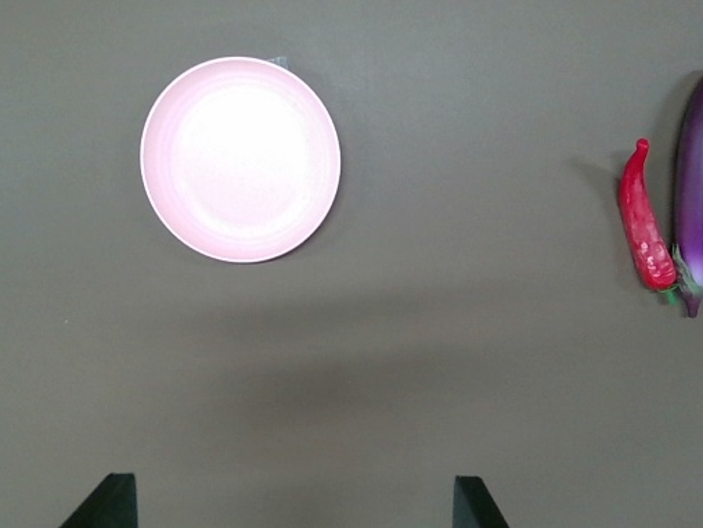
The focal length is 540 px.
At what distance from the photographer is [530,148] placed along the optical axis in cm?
55.5

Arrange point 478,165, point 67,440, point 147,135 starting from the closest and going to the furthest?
point 147,135
point 478,165
point 67,440

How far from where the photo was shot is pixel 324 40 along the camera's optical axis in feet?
1.75

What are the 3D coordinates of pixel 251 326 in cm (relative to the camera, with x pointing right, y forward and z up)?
(-10.9, 57.6, -6.8)

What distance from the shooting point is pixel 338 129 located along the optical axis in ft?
1.79

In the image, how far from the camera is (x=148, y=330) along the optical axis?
0.57 meters

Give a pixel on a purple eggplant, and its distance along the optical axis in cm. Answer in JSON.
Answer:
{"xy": [700, 182], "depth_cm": 53.2}

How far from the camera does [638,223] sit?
55.2 centimetres

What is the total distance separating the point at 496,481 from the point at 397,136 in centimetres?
40.0

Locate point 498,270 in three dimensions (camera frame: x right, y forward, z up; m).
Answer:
(0.155, 0.573, -0.008)

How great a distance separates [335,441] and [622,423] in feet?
1.05

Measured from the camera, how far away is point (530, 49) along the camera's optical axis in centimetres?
53.9

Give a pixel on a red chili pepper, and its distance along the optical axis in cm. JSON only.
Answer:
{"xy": [644, 218], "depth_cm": 54.9}

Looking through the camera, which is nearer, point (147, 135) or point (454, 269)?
point (147, 135)

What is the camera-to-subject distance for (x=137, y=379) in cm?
58.3

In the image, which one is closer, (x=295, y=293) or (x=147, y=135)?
(x=147, y=135)

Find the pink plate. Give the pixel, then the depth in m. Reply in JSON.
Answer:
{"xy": [241, 158], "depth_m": 0.543}

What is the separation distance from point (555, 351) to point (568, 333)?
0.077ft

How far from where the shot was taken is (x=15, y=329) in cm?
57.1

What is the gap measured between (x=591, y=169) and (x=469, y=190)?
12.6 centimetres
